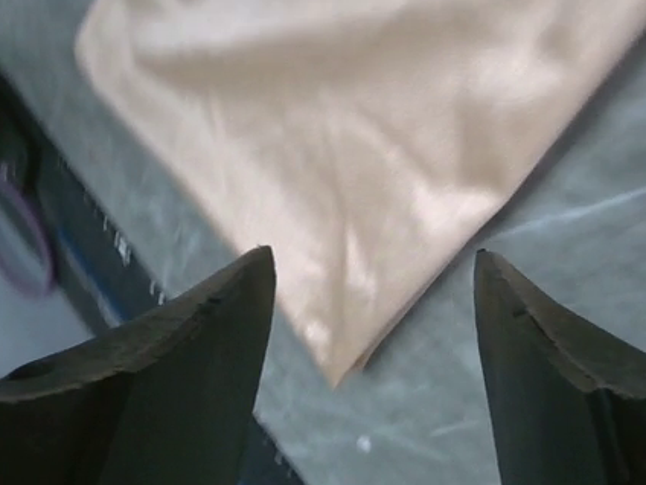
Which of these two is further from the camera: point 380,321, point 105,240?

Point 105,240.

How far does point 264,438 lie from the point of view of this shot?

Roughly 40.0cm.

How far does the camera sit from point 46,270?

Roughly 52.9cm.

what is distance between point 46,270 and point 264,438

Roughly 25.3cm.

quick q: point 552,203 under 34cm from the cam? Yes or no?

Yes.

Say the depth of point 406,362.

Roughly 29.0cm.

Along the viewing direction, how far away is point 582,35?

Roughly 18.2cm.

